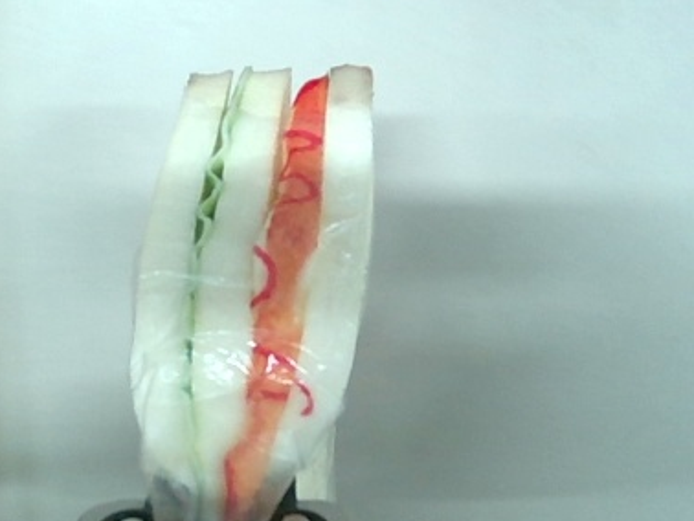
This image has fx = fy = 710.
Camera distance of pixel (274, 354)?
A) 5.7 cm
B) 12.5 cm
B
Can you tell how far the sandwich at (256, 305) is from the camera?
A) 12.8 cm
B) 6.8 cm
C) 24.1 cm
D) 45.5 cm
A
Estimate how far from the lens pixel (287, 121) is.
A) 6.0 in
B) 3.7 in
A
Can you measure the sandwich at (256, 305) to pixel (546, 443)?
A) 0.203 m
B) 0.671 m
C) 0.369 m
A
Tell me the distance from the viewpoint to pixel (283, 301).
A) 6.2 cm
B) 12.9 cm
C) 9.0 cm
B
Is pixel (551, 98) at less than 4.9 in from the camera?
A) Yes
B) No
B
